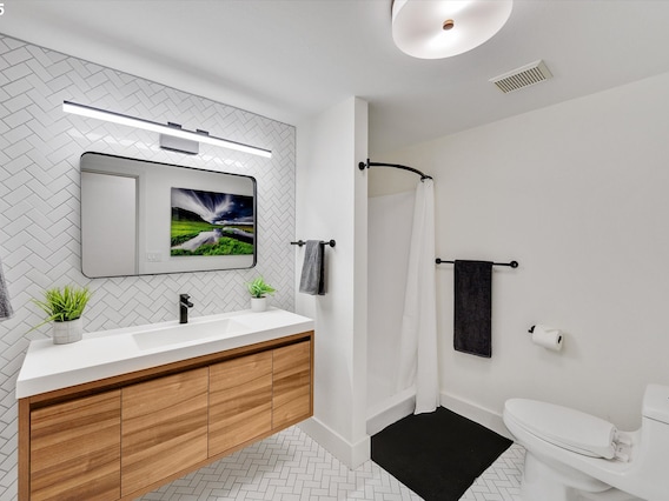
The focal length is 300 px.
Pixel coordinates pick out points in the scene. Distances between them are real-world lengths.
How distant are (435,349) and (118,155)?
8.58 ft

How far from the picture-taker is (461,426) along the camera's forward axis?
237 cm

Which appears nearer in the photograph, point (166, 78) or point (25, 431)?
point (25, 431)

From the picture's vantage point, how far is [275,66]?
163 centimetres

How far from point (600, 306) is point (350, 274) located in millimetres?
1523

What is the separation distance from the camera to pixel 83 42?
1442mm

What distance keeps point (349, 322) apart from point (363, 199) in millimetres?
827

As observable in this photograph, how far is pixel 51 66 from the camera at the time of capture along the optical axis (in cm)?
150

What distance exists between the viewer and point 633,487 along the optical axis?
4.40 feet

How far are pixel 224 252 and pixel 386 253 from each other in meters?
1.59

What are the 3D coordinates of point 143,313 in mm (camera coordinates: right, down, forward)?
(-1138, 375, 1776)

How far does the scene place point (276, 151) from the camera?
2365 mm

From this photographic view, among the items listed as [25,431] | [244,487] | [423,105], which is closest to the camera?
[25,431]

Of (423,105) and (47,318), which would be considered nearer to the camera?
(47,318)

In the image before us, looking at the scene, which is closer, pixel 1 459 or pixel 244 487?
pixel 1 459

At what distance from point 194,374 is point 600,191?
8.31 ft

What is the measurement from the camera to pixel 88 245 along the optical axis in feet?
5.25

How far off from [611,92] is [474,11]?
4.61 feet

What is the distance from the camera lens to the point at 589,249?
193cm

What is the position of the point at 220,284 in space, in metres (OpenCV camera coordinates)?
(-0.80, 0.24, 2.10)

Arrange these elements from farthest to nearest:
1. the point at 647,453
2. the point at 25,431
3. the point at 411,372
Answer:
the point at 411,372
the point at 647,453
the point at 25,431

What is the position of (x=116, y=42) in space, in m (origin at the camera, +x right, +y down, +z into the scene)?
(-1.06, -1.00, 1.44)

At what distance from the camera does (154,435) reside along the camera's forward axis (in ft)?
4.47
